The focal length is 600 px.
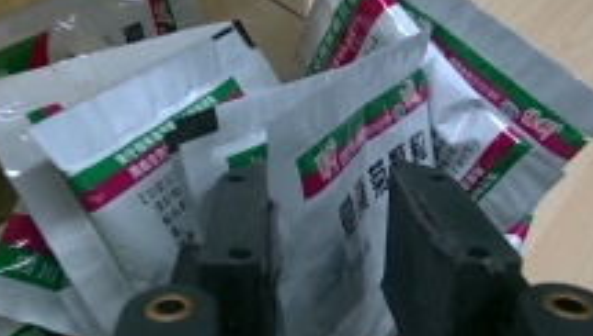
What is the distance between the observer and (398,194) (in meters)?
0.097

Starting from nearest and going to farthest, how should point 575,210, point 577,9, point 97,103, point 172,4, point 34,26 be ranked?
point 97,103
point 34,26
point 172,4
point 575,210
point 577,9

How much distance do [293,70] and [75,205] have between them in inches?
3.61

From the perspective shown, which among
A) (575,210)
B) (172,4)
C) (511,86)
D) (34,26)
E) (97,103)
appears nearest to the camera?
(97,103)

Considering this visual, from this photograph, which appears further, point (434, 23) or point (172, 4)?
point (172, 4)

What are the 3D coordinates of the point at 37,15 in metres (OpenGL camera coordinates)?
(-0.076, 0.045, -0.172)

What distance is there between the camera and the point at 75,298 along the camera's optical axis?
0.122 m

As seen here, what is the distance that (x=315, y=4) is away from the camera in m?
0.175

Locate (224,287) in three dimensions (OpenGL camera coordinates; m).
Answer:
(-0.009, -0.015, -0.075)

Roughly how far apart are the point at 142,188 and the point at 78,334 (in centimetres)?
3.8

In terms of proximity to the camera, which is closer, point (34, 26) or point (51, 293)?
point (51, 293)

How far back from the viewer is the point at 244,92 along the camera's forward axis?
0.150 metres

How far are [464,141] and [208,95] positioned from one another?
0.192 ft

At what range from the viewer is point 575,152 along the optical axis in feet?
0.434

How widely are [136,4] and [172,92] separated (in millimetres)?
79

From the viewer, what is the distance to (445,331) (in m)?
0.079

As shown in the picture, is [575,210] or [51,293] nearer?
[51,293]

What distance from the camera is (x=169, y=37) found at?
156 millimetres

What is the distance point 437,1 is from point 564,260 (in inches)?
9.14

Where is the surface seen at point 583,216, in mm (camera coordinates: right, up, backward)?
(164, -28, -345)

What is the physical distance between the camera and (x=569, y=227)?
33.9 centimetres

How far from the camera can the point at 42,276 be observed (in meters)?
0.124
